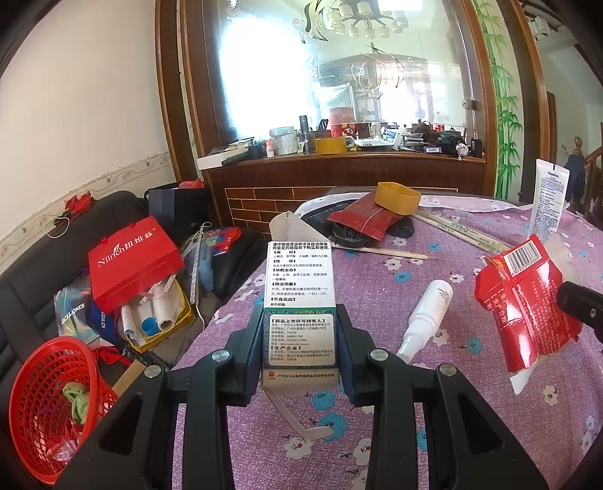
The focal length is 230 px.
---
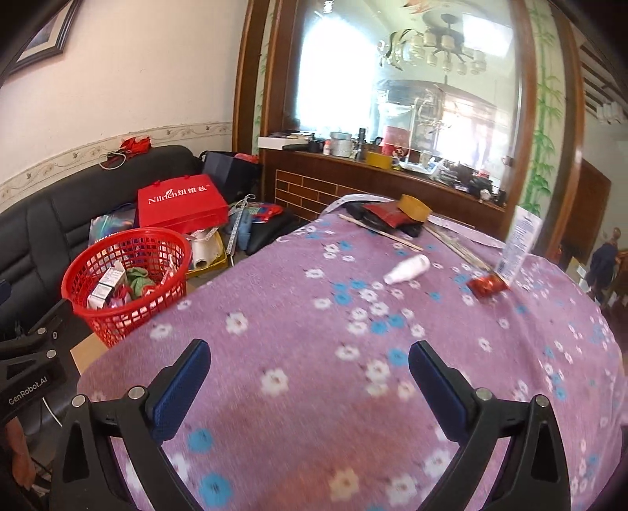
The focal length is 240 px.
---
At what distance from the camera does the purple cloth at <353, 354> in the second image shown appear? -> 22.7 centimetres
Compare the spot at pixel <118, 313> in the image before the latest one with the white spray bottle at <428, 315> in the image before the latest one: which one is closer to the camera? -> The white spray bottle at <428, 315> in the image before the latest one
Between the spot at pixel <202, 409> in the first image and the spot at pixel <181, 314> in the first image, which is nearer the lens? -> The spot at pixel <202, 409> in the first image
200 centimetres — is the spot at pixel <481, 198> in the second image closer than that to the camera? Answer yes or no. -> Yes
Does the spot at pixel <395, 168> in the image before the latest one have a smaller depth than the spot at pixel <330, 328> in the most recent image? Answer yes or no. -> No
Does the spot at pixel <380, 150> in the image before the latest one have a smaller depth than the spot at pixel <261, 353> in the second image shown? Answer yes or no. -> No
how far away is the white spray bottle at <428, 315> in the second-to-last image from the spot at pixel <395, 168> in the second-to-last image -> 60.3 centimetres
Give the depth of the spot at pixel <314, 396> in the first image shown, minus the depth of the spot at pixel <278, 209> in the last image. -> -90.2 centimetres
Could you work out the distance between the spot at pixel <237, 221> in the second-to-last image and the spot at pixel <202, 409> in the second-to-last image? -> 109.8 centimetres
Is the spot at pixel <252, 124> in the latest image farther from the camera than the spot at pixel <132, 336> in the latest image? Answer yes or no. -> Yes
